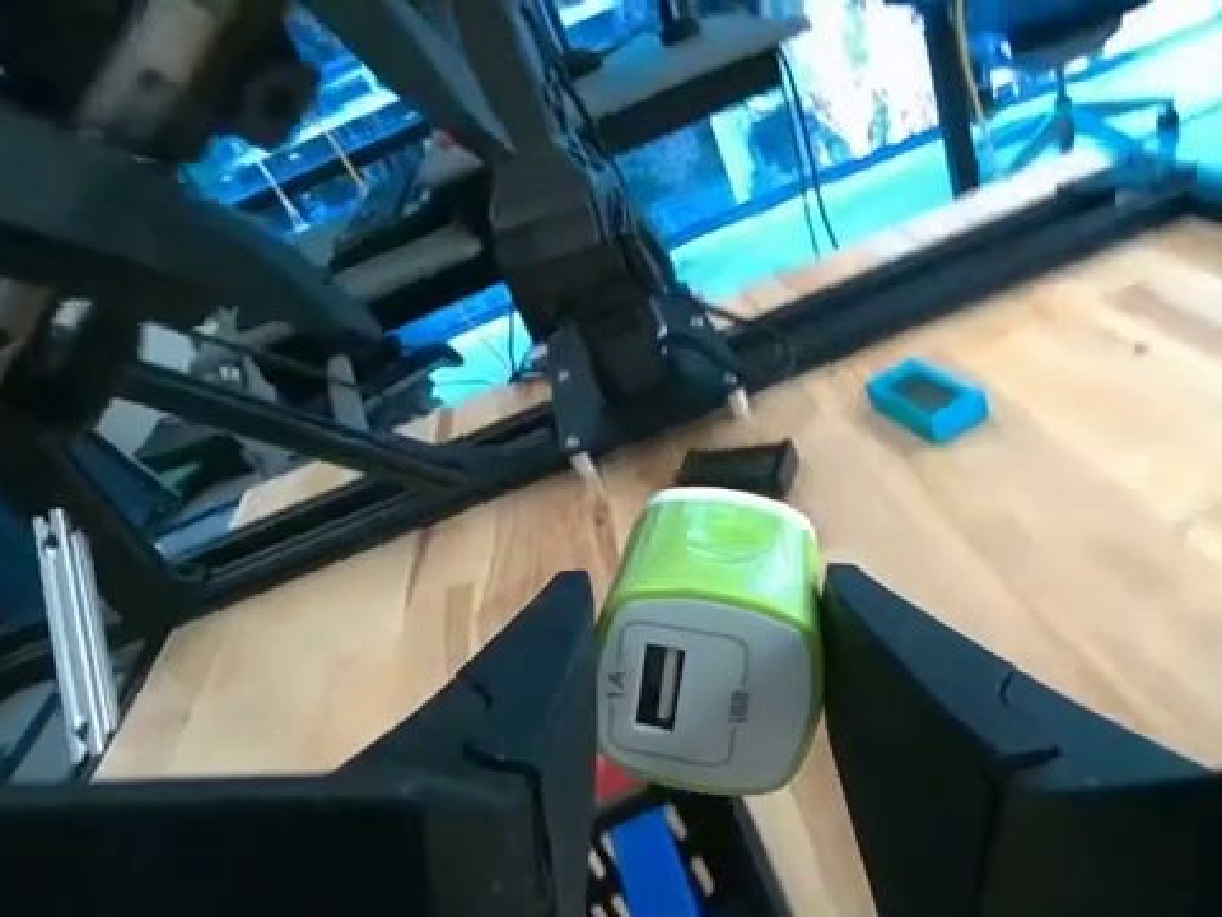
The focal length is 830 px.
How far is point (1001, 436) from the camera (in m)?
0.403
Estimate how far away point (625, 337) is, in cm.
51.3
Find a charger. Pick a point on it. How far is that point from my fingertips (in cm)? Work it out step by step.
Where the fingertips would meet: pixel (722, 599), depth ≈ 10.9 cm
Charger: pixel (709, 625), depth ≈ 9.2 cm
Ahead = object depth - fingertip depth = 9.2 - 10.9 = -1.7 cm
Right of the fingertips ≈ -0.3 cm
Down from the fingertips ≈ 0.0 cm
Distance = √(ahead² + right² + down²) = √((-1.7)² + (-0.3)² + 0.0²) = 1.7 cm
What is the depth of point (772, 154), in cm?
317.7
